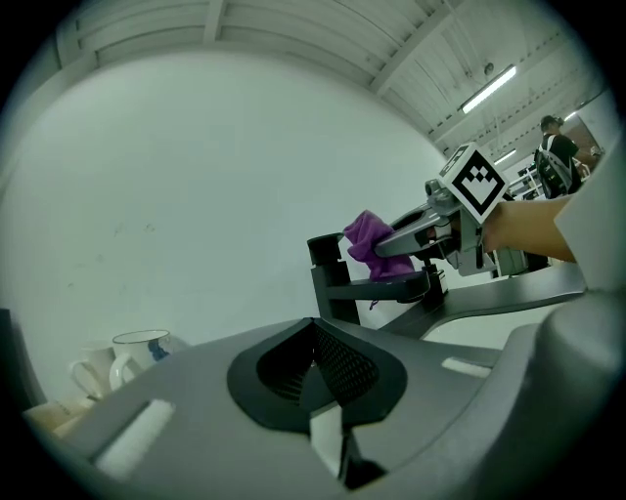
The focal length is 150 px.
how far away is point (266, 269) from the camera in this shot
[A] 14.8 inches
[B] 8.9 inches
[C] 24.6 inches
[B]

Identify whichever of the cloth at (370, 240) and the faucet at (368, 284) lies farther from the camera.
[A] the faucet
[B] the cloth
[B]

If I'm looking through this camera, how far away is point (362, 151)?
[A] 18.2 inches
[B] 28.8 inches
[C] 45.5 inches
[A]

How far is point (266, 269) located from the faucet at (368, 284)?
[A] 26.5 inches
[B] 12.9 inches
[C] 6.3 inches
[C]

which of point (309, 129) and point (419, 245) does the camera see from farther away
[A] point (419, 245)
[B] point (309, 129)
[B]

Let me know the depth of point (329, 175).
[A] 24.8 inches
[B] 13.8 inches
[B]

